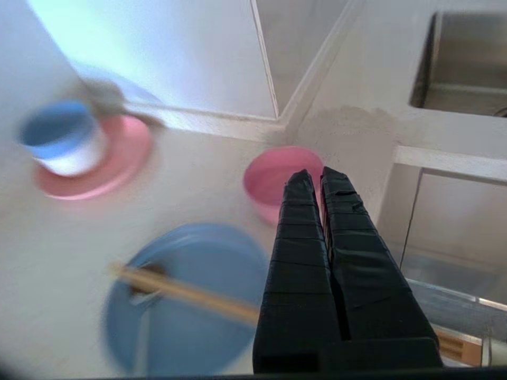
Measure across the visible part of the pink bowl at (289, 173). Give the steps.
Actual span ≈ 10.9 cm
Endpoints: (252, 200), (316, 154)
Span in the image = √((316 - 252)² + (200 - 154)²) = 79 px
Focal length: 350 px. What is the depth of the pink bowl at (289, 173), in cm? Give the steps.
Depth = focal length · actual span / span in the image = 350 · 10.9 / 79 = 48.3 cm
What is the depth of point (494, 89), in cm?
90.0
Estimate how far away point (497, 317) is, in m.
0.64
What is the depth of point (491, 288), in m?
0.78
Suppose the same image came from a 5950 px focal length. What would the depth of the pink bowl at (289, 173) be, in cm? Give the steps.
Depth = focal length · actual span / span in the image = 5950 · 10.9 / 79 = 820.9 cm
